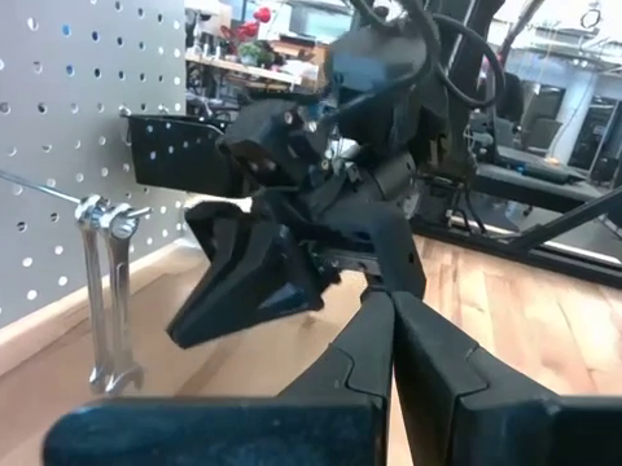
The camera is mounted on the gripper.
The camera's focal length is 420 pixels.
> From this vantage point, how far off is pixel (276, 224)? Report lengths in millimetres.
about 229 millimetres
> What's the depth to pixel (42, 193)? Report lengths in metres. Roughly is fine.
about 0.31 metres
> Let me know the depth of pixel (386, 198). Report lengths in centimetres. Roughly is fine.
about 28 centimetres
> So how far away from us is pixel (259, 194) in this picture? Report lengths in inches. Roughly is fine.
about 11 inches
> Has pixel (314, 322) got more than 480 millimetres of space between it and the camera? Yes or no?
no
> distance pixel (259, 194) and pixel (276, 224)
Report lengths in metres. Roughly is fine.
about 0.05 metres
